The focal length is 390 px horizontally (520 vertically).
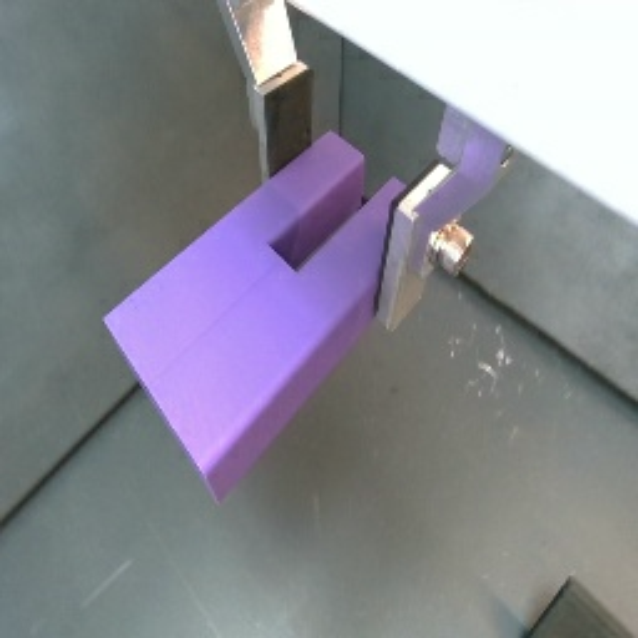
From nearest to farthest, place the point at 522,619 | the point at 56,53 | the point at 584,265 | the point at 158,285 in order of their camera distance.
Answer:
1. the point at 158,285
2. the point at 522,619
3. the point at 56,53
4. the point at 584,265

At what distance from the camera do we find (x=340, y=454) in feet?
0.825

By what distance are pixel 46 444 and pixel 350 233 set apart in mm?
225

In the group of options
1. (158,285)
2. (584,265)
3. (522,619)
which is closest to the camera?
(158,285)

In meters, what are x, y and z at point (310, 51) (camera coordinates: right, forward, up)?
(-0.001, 0.334, 0.174)

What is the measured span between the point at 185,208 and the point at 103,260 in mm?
62

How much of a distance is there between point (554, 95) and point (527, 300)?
248 mm

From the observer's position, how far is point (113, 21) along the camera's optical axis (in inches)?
9.96

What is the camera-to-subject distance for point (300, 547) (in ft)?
0.747

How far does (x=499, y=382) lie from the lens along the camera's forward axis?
271 mm

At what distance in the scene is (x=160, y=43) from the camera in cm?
26.9

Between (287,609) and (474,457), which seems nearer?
(287,609)

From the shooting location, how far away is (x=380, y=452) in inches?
9.91

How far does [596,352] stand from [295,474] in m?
0.211

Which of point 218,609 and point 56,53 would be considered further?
point 56,53

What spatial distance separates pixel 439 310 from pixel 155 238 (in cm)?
21.3

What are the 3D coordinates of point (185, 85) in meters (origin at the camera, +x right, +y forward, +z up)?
(-0.091, 0.279, 0.127)

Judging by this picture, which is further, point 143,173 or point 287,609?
point 143,173

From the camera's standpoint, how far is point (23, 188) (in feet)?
0.760

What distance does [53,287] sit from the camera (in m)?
0.241

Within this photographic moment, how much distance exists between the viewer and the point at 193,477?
9.76 inches

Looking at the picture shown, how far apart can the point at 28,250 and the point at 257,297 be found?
0.631 ft

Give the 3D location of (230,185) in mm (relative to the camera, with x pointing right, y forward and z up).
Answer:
(-62, 300, 78)
